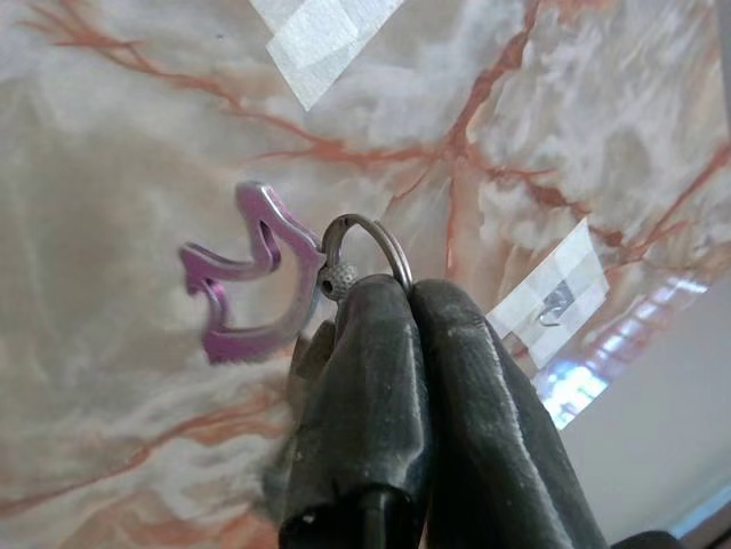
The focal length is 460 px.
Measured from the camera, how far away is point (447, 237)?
0.304m

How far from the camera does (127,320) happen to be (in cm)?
23.4

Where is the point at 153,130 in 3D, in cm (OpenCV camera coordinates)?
(-9.2, -6.0, 20.2)

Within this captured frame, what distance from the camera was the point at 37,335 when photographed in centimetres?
21.8

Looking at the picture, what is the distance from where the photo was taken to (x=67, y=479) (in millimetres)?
260

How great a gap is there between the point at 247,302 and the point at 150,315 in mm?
50

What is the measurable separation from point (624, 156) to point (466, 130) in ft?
0.514

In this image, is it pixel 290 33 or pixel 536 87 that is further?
pixel 536 87

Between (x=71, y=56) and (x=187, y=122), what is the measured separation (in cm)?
4.8

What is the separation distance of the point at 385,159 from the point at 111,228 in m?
0.144

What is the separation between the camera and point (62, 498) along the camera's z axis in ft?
0.864

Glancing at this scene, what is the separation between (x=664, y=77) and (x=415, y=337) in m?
0.367

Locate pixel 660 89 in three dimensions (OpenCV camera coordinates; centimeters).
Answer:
(22.0, -13.0, 33.5)

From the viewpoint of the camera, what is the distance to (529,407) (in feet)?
0.199

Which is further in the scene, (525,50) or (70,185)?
(525,50)

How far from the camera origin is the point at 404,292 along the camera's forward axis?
0.090 meters

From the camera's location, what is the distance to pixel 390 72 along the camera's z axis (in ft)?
0.779

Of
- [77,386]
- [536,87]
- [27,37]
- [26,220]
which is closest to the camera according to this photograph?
[27,37]

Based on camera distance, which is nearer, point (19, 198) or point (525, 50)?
point (19, 198)

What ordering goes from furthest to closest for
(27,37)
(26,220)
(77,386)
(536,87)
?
(536,87) → (77,386) → (26,220) → (27,37)

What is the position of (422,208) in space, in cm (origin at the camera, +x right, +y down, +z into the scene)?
(3.7, -3.6, 28.4)

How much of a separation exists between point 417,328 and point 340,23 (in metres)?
0.191

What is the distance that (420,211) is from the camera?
0.285 meters
